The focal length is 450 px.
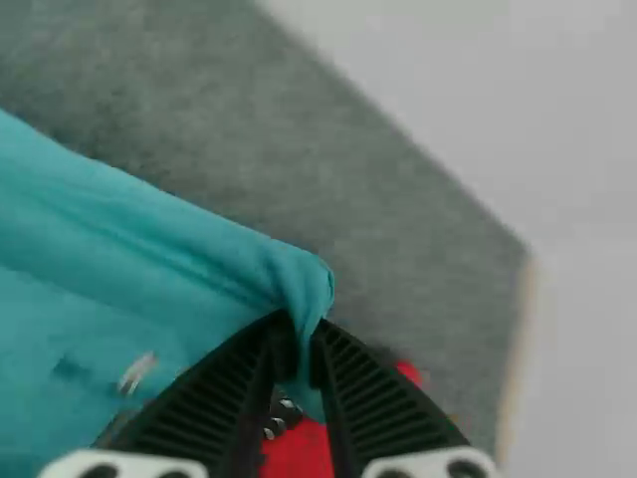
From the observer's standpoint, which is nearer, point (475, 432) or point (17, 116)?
point (17, 116)

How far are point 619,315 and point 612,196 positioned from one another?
0.465ft

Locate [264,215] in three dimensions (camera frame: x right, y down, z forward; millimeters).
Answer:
(-57, -21, 401)

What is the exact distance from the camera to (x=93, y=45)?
1.101 feet

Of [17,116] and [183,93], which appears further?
[183,93]

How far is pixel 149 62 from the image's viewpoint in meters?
0.36

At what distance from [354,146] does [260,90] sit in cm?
11.9

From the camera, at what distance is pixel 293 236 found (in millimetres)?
415

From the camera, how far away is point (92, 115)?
32.7 centimetres

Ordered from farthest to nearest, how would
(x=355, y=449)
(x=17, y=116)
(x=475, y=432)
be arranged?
(x=475, y=432) → (x=17, y=116) → (x=355, y=449)

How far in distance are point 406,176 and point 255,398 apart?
0.46 m

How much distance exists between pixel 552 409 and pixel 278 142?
414mm

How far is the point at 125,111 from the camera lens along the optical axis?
1.123ft

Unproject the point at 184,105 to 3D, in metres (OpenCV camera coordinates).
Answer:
(-0.119, -0.111, 0.372)

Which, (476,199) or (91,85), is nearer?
(91,85)

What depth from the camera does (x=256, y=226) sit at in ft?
1.29

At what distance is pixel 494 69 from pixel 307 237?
24.8 centimetres

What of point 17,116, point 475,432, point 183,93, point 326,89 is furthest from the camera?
point 475,432

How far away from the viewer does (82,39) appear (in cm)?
33.2

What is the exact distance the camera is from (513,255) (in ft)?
2.11

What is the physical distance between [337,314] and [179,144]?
209 millimetres

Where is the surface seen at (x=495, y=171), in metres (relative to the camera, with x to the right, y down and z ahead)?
(0.213, -0.086, 0.573)

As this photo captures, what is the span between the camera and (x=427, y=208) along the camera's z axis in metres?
0.54
